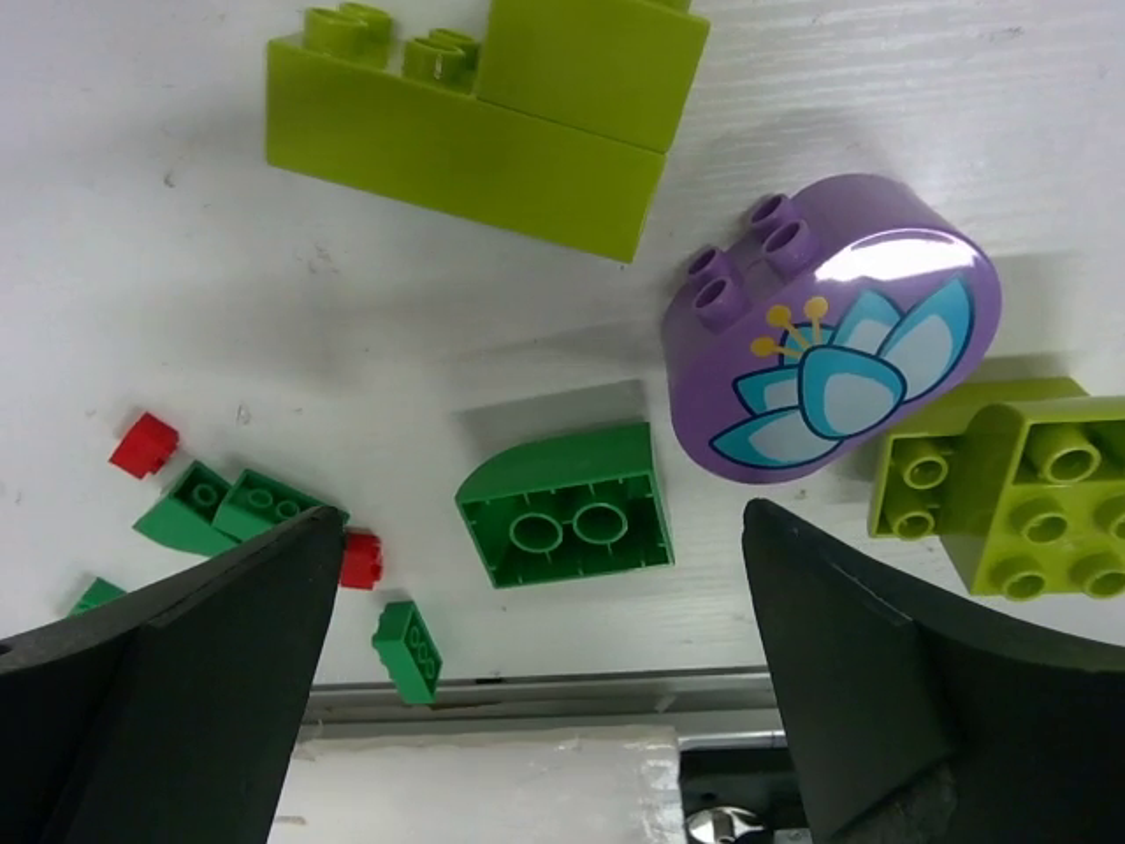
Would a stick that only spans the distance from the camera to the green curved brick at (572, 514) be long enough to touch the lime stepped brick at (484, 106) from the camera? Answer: yes
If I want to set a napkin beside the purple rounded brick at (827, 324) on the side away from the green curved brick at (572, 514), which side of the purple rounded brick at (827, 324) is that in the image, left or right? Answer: right
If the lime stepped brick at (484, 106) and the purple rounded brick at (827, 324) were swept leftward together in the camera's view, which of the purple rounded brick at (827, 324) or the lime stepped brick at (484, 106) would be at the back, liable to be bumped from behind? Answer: the purple rounded brick
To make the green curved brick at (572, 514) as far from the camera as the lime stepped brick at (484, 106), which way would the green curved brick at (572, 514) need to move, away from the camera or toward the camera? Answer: toward the camera
